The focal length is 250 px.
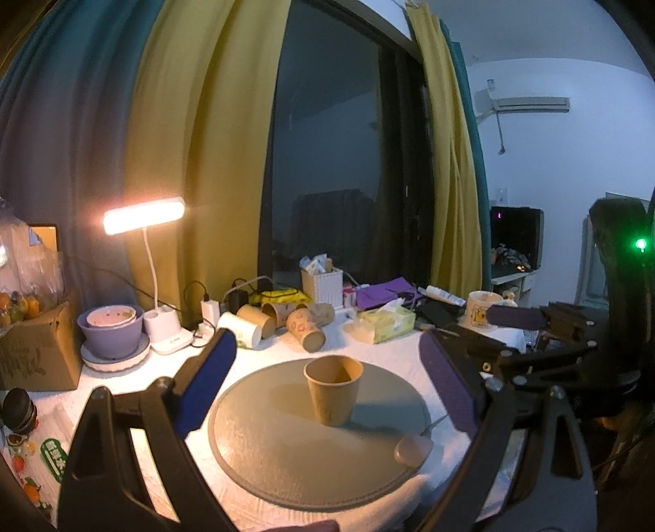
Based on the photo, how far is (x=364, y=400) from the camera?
337 millimetres

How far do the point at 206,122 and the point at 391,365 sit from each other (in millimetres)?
669

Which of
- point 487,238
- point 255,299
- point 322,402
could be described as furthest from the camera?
point 487,238

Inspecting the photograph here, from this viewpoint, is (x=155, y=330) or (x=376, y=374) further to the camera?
(x=155, y=330)

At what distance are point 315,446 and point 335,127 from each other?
1.062m

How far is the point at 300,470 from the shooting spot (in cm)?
20.9

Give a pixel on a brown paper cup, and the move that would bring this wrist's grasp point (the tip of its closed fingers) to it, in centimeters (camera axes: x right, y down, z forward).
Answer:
(334,389), offset (1.0, 10.7, 13.1)

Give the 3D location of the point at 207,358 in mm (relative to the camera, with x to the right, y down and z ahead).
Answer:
(-48, 38, 89)

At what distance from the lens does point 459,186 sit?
1118 millimetres

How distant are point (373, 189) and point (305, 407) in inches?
42.47

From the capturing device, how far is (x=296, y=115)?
2.613 feet

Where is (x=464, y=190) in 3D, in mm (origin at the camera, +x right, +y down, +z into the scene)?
(723, -387, 1124)

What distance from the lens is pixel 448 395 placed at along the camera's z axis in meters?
0.080

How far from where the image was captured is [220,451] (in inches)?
8.77

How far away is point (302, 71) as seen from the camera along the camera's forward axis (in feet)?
2.557

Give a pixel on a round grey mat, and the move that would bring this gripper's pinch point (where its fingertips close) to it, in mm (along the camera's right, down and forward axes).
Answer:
[287,458], offset (-45, 191, 95)

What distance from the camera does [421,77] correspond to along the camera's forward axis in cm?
120.2

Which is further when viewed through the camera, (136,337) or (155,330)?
(155,330)

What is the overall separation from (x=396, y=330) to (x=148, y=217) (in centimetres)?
54.7
